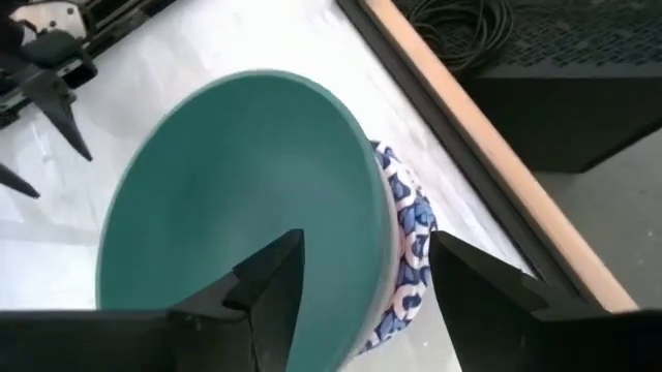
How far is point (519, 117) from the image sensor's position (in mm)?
683

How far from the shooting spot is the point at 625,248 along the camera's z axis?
939mm

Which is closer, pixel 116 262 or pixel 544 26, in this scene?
pixel 116 262

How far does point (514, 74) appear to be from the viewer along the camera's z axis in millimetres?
571

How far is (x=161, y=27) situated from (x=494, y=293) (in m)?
0.519

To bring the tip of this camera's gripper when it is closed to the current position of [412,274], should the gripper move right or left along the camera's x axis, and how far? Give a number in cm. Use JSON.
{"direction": "right", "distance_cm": 3.3}

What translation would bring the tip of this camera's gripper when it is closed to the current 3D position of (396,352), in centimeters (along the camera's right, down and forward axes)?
(4.0, 12.0, 16.8)

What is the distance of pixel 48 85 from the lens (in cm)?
30.3

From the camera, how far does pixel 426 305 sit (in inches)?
11.01

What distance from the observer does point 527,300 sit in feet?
0.201

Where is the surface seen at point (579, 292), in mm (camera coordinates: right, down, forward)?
(180, 78, 244)

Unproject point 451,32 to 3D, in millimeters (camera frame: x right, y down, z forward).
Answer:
(206, -279, 592)

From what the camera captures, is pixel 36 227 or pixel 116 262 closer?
pixel 116 262

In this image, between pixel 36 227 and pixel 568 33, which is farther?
pixel 568 33

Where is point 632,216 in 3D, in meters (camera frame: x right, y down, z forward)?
(0.858, 0.084, 0.955)

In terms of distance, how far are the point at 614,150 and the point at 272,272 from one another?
0.953 m

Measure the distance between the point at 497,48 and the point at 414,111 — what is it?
0.355 m

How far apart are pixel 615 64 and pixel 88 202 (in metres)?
0.798

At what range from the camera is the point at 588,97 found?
589 millimetres

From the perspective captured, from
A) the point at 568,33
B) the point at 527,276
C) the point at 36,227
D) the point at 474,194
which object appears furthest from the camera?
the point at 568,33

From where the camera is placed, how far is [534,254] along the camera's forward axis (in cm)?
25.8

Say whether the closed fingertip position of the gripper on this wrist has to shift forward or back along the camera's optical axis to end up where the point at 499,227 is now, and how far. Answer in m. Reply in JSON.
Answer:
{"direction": "forward", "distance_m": 0.167}

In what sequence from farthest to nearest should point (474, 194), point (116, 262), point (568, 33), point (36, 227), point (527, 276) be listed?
1. point (568, 33)
2. point (36, 227)
3. point (474, 194)
4. point (116, 262)
5. point (527, 276)

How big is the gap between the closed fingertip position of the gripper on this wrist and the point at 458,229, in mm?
201

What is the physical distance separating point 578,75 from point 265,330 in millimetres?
669

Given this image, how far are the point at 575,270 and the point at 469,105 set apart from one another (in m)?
0.156

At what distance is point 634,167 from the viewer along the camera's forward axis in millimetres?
983
